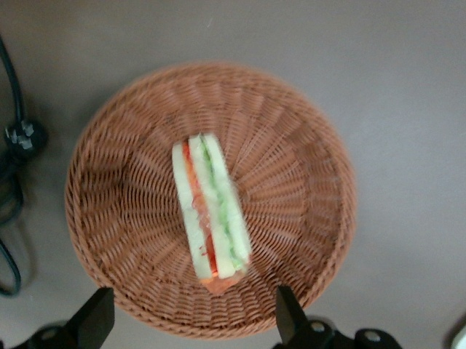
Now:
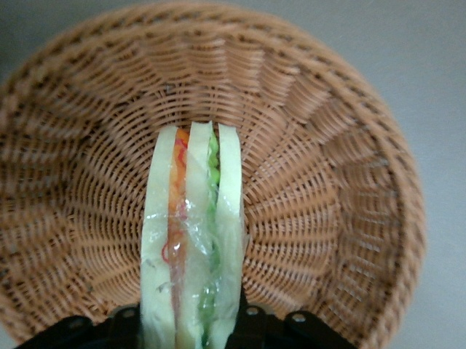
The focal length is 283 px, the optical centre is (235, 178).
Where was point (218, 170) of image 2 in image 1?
[212, 159]
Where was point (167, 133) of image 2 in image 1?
[176, 149]
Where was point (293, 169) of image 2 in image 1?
[260, 148]
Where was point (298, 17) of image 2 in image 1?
[234, 54]
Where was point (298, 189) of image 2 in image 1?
[268, 160]
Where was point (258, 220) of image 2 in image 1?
[248, 186]
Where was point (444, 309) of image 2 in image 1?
[395, 213]
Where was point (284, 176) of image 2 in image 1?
[256, 154]
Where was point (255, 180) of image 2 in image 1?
[239, 163]
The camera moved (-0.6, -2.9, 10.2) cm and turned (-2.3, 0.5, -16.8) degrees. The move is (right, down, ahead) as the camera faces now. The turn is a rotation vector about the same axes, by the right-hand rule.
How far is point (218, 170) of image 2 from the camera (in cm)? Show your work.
In image 1: (212, 159)
Lens distortion: small
Without the rotation = (212, 159) rotated by (2.3, -0.5, 16.8) degrees = (218, 141)
Disparity in y = 141 − 170 = -29 px
Pixels from centre = 141 − 178 = -37 px
Depth = (focal length × move down − pixels from centre × move ahead) ÷ disparity = (283 × (-2.9) − (-37) × 10.2) ÷ (-29) = (-820.7 − (-377.4)) ÷ (-29) = -443.3 ÷ (-29) = 15.3 cm
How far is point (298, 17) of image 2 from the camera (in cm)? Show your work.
In image 1: (234, 54)
Lens distortion: small
Without the rotation = (234, 54) rotated by (2.3, -0.5, 16.8) degrees = (270, 45)
Disparity in x = 270 − 298 = -28 px
Pixels from centre = 270 − 235 = 35 px
Depth = (focal length × move right − pixels from centre × move ahead) ÷ disparity = (283 × (-0.6) − 35 × 10.2) ÷ (-28) = (-169.8 − 357) ÷ (-28) = -526.8 ÷ (-28) = 18.8 cm
